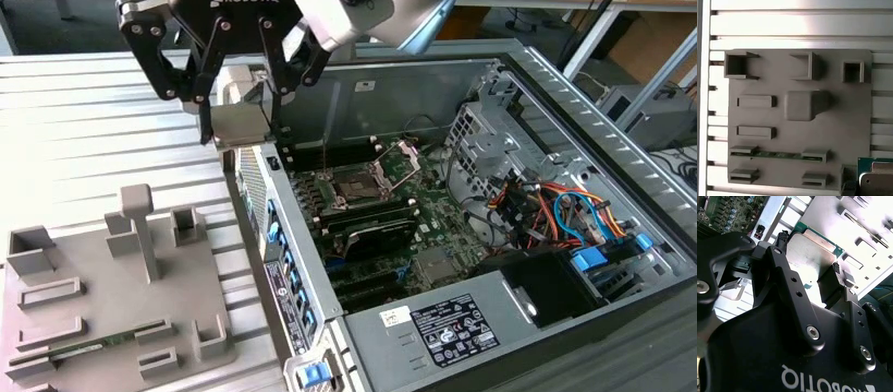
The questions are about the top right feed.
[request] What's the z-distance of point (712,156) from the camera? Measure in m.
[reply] 0.47 m, roughly.
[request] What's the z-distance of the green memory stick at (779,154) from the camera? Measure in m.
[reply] About 0.42 m.
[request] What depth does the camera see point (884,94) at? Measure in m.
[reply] The depth is 0.39 m.
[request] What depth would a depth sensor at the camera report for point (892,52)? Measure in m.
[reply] Approximately 0.39 m.
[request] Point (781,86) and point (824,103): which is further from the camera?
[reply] point (781,86)
